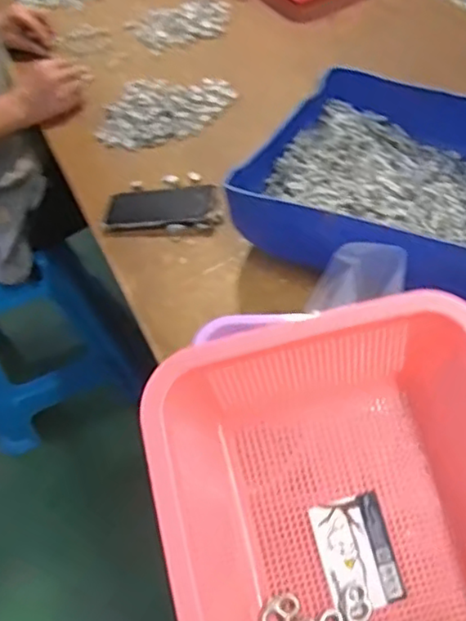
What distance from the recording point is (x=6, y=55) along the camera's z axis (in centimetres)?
126.3

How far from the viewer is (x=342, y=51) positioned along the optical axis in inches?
47.68

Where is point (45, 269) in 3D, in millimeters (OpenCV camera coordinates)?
(-384, -78, 1413)

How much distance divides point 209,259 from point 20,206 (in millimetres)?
492

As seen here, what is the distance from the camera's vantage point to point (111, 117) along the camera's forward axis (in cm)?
113.9

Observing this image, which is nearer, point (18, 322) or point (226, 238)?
point (226, 238)

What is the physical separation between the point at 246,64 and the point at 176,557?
103.9 centimetres

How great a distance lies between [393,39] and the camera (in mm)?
1235

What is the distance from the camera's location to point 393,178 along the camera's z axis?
0.878m

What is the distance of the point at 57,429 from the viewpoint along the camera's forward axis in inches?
61.17

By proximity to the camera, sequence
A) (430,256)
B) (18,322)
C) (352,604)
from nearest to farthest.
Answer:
(352,604) → (430,256) → (18,322)

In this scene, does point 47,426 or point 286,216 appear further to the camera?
point 47,426

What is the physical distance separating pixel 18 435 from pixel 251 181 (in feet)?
3.201

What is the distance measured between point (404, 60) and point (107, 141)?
55.3 centimetres

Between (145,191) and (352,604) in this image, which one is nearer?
(352,604)

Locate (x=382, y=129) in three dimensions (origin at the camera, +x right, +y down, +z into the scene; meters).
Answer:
(0.224, -0.265, 0.974)

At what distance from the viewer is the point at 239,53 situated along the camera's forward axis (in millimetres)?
1219

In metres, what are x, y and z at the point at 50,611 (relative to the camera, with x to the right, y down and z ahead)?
(-0.414, 0.686, 1.435)

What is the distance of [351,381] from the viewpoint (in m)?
0.409

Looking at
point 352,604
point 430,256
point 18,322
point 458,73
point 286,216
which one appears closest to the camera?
point 352,604

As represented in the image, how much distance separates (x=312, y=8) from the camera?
51.24 inches

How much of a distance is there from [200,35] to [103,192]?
43.7cm

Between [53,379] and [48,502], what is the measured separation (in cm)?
29.4
